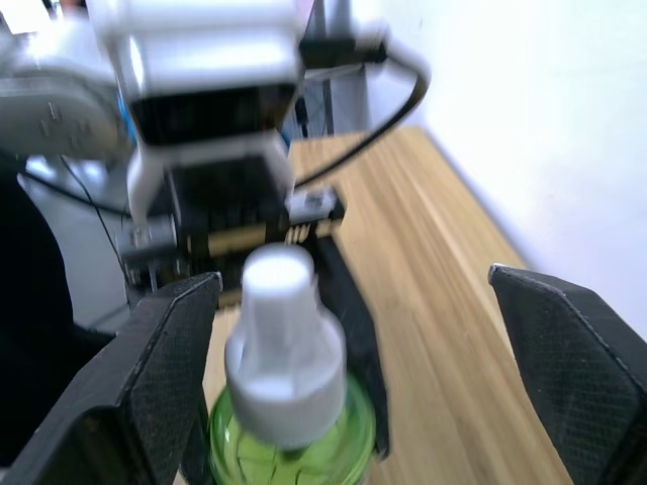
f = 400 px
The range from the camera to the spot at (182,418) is 7.5 centimeters.
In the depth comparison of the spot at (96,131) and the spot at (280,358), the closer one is the spot at (280,358).
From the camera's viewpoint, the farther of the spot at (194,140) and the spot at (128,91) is the spot at (194,140).
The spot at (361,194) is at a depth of 44.2 centimeters.
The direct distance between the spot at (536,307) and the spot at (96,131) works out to 19.9 centimeters.
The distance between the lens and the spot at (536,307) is 8.2 centimeters.
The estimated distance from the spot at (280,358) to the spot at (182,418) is 2.2 centimeters.
